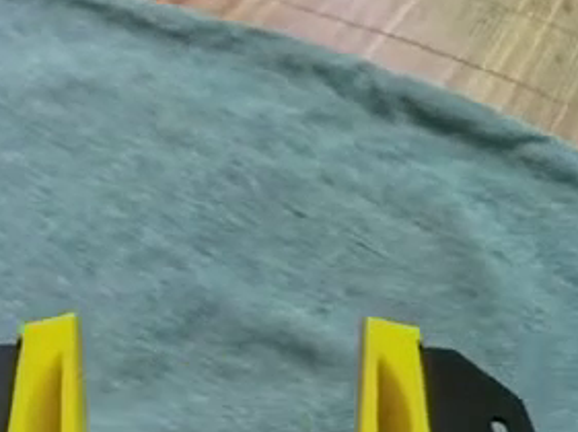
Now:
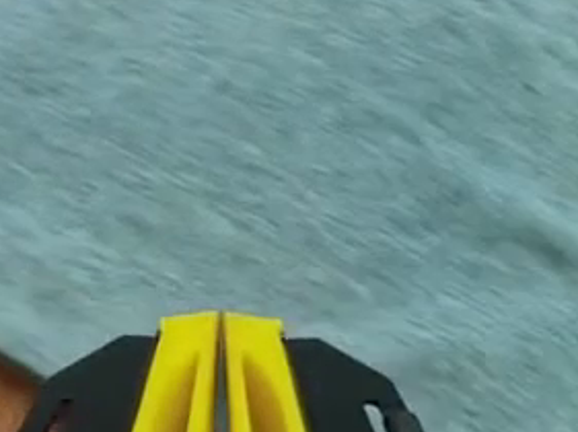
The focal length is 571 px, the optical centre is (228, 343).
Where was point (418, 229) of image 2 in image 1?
[174, 337]
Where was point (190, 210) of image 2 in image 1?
[12, 326]
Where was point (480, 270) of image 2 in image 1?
[225, 369]
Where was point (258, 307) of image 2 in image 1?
hidden
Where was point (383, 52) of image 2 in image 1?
[174, 202]
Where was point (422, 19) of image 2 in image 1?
[212, 172]
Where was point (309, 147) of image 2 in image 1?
[102, 278]
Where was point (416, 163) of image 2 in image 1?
[181, 285]
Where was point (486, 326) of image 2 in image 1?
[225, 417]
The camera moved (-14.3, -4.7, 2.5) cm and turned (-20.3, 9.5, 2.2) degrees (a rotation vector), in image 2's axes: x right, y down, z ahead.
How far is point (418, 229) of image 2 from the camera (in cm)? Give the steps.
In image 1: (174, 337)
Lens distortion: too large to triangulate
Depth: about 21.4 cm
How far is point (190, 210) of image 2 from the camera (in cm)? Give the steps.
In image 1: (12, 326)
Lens distortion: too large to triangulate
Depth: about 21.7 cm
